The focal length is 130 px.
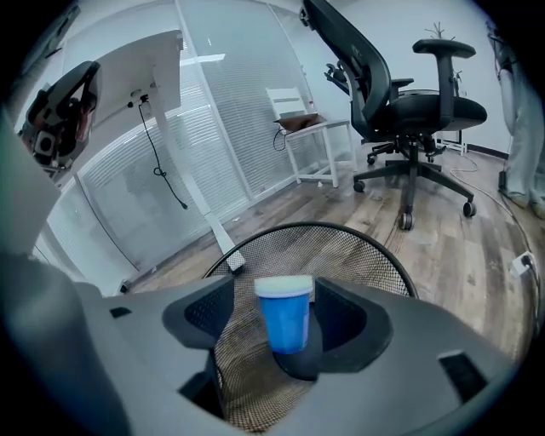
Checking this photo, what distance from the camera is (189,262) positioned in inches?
24.61

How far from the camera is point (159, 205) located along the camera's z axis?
0.684 m

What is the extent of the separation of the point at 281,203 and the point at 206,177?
0.563 m

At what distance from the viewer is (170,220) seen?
74.1 centimetres

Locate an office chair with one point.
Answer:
(409, 102)

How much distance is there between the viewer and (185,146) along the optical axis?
0.694 meters

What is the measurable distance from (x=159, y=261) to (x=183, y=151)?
798 mm

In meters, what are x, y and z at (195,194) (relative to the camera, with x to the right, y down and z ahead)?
(-0.345, -0.086, 0.514)

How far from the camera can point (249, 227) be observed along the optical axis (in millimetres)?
763

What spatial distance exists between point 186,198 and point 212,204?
191mm

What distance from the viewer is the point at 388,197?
0.538 m

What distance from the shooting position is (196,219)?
83.9 centimetres

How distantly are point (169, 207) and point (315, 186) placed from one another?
3.502 feet

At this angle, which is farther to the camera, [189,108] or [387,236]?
[189,108]

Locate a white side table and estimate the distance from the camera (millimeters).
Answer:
[311,140], 1250 millimeters

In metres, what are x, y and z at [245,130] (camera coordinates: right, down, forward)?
(-0.213, -0.644, 0.876)

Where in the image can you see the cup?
[283, 319]

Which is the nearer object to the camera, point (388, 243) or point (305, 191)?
point (388, 243)

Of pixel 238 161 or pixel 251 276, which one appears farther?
pixel 238 161

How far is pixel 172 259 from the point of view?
27.93 inches
